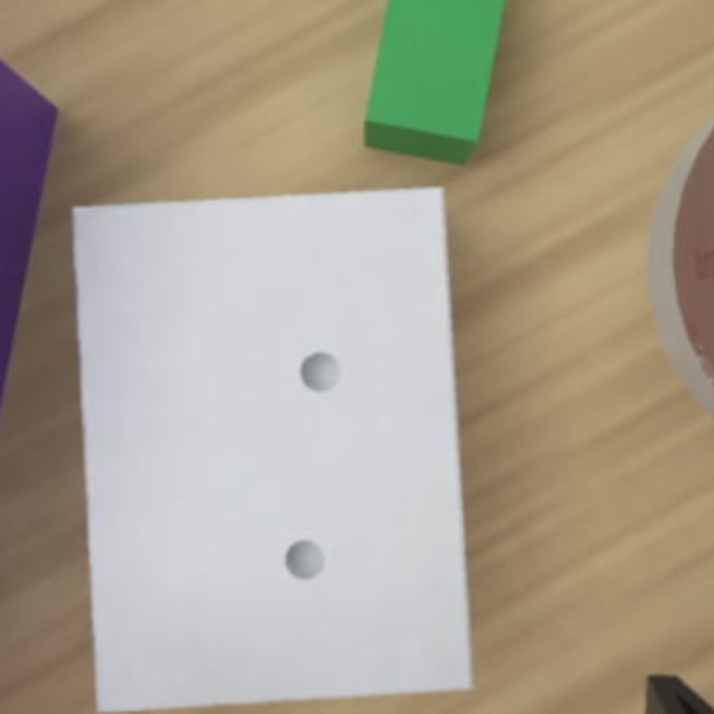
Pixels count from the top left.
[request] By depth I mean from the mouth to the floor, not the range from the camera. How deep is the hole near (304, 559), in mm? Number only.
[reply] 4
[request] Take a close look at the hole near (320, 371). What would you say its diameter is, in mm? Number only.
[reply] 5
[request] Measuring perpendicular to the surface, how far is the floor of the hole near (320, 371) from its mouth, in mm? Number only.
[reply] 4
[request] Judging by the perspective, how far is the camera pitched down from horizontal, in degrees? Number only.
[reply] 89
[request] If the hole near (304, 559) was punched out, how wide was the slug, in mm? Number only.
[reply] 5
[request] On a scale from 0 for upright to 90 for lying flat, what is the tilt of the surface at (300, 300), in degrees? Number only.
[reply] 90
